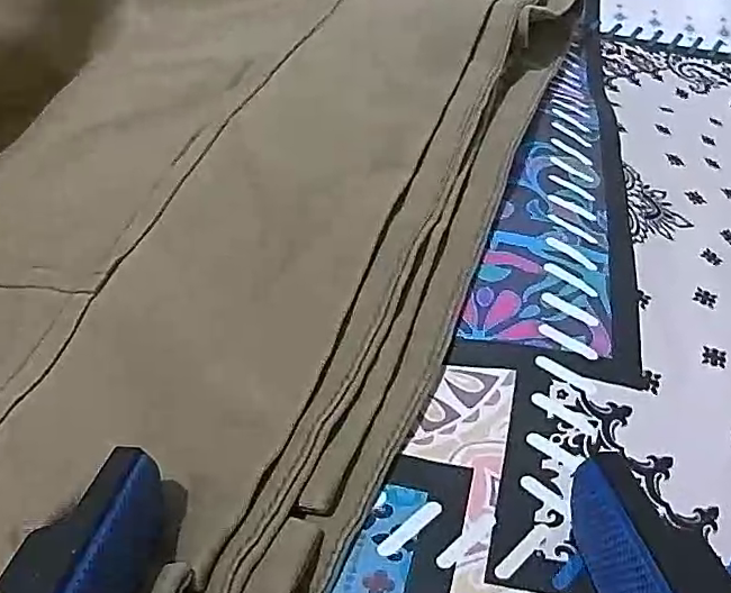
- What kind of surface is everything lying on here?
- It's lying on a colorful patchwork-style printed fabric with white stitch-like marks and paisley-like motifs.
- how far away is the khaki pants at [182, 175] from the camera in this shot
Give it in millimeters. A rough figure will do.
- 169 mm
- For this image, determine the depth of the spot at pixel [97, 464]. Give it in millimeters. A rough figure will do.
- 120 mm
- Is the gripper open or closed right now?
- The gripper is open, with its two jaws spread well apart.
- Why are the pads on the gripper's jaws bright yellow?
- They aren't yellow; the jaws are blue and black.
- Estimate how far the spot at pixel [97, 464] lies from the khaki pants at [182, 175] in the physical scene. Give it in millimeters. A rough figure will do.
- 79 mm
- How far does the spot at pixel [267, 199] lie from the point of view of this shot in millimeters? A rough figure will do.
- 160 mm
